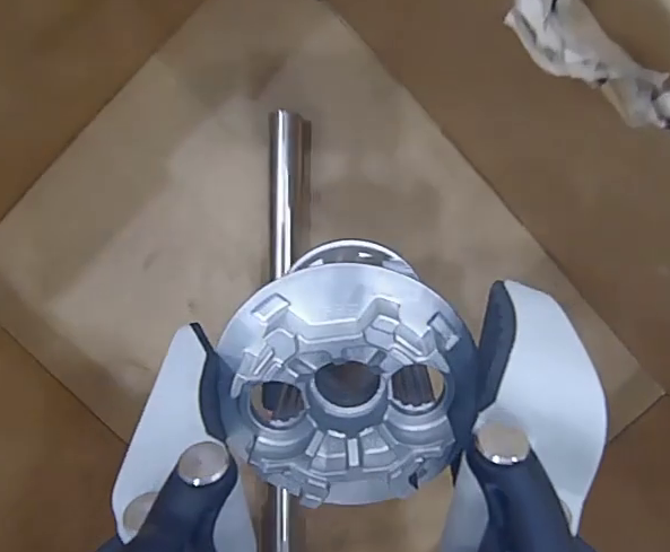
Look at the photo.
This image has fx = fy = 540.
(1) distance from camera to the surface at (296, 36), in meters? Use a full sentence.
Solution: In camera coordinates, the surface at (296, 36) has a depth of 0.256 meters.
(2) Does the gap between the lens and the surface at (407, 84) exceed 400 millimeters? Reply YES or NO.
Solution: NO
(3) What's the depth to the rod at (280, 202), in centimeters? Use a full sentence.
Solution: The rod at (280, 202) sits 25.5 centimeters from the camera.
